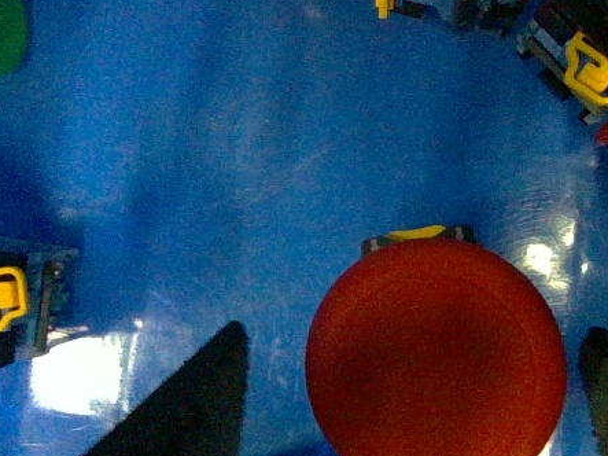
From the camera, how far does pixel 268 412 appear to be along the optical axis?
15.9 centimetres

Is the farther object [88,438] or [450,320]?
[88,438]

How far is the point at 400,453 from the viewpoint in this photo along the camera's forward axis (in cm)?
7.5

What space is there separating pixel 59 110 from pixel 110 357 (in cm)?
7.8

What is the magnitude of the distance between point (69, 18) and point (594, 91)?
6.16 inches

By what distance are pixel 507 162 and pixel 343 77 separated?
0.173ft

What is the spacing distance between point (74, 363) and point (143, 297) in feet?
0.10

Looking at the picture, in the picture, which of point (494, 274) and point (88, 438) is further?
point (88, 438)

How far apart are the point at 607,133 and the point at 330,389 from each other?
0.301 ft

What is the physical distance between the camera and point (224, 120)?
16.6 cm

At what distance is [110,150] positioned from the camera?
173mm

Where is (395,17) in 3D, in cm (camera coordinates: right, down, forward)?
(2.7, -6.2, 15.7)

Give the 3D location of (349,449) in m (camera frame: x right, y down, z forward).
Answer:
(0.007, 0.031, 0.077)

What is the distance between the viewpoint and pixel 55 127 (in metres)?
0.18

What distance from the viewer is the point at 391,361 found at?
76mm

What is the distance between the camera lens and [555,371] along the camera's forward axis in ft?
0.24

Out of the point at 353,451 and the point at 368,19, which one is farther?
the point at 368,19

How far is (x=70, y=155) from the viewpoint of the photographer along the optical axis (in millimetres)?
176

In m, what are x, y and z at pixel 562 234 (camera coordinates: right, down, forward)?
(0.070, 0.002, 0.143)

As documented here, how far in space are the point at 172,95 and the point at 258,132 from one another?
0.099 feet

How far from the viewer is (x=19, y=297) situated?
0.14 meters
